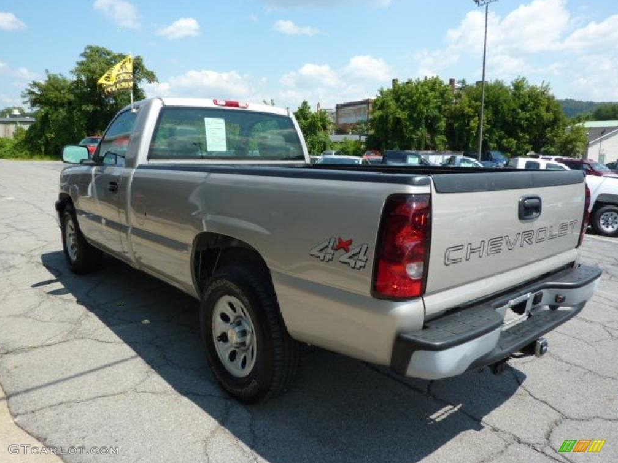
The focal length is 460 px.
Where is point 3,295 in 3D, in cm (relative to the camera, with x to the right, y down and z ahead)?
(-317, 66, 478)

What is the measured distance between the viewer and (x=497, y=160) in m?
33.0

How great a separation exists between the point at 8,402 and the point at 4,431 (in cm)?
33

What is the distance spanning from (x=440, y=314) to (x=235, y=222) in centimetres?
123

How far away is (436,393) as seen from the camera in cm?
301

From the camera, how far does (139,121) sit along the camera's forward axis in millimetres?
3893

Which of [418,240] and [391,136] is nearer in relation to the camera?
[418,240]

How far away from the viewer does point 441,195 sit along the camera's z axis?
201 cm

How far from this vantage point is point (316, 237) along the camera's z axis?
2.19 m

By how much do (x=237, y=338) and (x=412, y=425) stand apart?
3.74 ft

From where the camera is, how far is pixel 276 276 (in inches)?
95.6

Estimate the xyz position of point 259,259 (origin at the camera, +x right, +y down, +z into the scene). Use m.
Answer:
(-0.30, 0.17, 2.77)

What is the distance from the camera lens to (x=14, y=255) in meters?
6.45

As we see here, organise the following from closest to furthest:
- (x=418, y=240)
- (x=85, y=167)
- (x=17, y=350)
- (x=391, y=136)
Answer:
(x=418, y=240) < (x=17, y=350) < (x=85, y=167) < (x=391, y=136)

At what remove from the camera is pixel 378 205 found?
197 cm

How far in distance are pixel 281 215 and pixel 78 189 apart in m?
3.46

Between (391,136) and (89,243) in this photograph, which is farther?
(391,136)

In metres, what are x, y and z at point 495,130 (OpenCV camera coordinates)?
(16.01, -8.64, 39.59)

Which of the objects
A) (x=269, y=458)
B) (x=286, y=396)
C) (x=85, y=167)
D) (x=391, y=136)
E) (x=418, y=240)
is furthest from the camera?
(x=391, y=136)

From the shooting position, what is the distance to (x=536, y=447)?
8.10 feet

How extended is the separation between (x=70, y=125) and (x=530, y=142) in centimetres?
4130

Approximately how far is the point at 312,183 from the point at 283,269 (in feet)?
1.55
